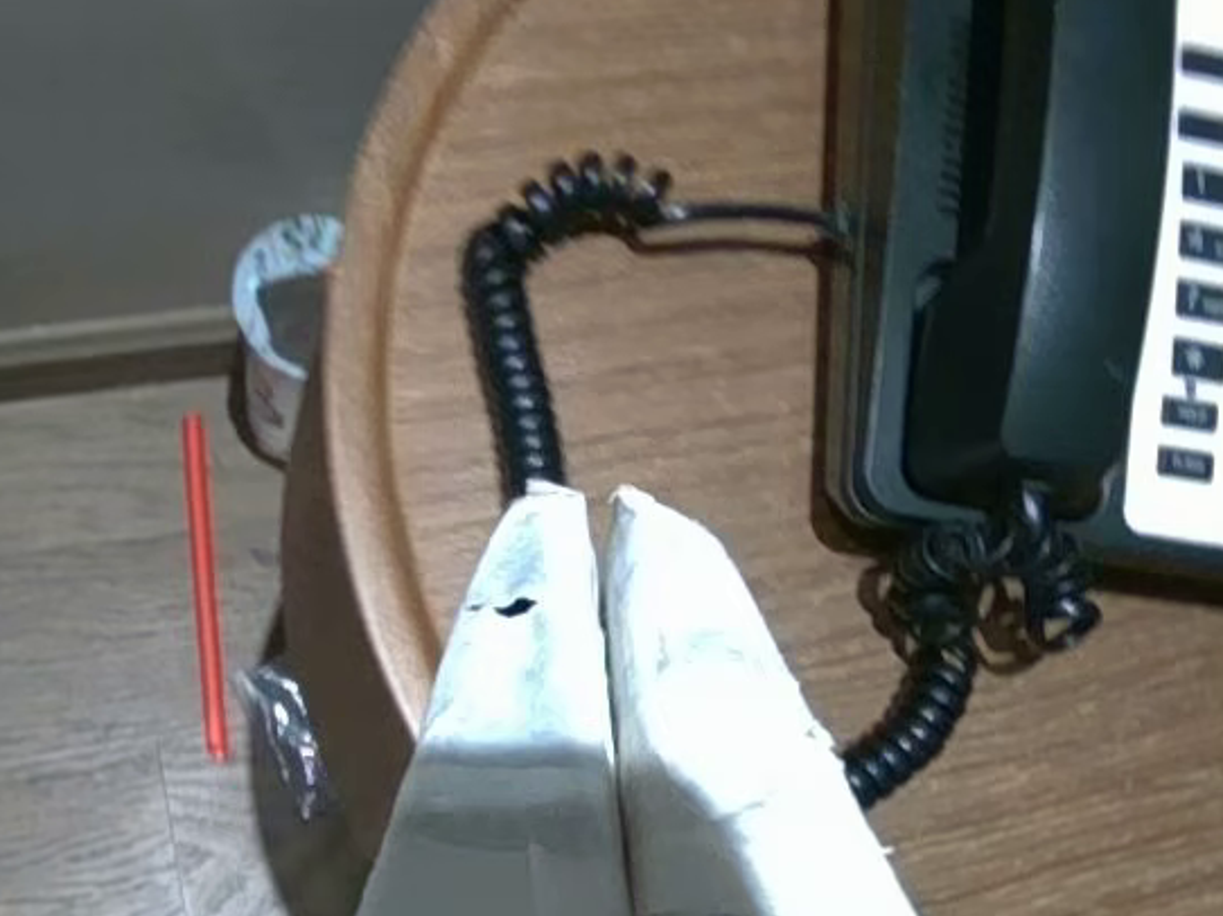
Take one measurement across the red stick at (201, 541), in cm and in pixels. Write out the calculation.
Actual size ≈ 23.9 cm
Opposite edges: (192, 413), (217, 760)
Size in the image = √((217 - 192)² + (760 - 413)²) = 348 px
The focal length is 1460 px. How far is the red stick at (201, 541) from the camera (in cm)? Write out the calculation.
Depth = focal length · actual size / size in the image = 1460 · 23.9 / 348 = 100.3 cm
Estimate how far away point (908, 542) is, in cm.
36.9
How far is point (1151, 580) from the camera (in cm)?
39.3
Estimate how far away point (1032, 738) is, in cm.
37.7
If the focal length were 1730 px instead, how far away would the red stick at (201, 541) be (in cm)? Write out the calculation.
Depth = focal length · actual size / size in the image = 1730 · 23.9 / 348 = 118.8 cm
